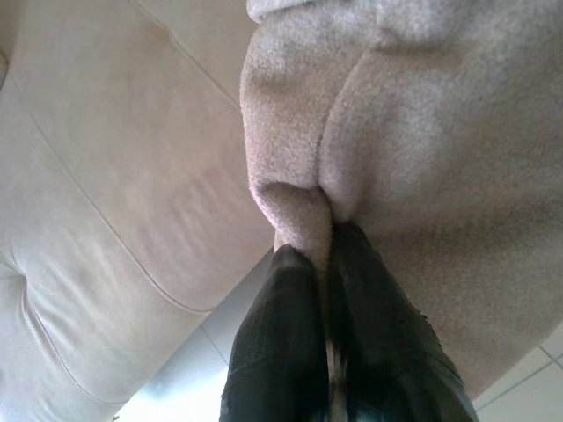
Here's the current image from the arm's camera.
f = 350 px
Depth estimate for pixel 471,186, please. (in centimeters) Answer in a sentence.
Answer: From the viewpoint of this photo, pixel 471,186 is 8.4 cm away.
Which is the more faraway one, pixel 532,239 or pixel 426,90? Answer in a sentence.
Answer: Between pixel 532,239 and pixel 426,90, the one lying at greater depth is pixel 532,239.
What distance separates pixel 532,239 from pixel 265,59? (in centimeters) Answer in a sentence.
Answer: In the real scene, pixel 532,239 and pixel 265,59 are separated by 8.1 cm, point to point.
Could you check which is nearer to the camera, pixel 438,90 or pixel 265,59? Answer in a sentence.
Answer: In the comparison between pixel 438,90 and pixel 265,59, the closer to the camera is pixel 438,90.
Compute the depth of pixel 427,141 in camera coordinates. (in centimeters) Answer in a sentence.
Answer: In this image, the depth of pixel 427,141 is roughly 7.0 cm.
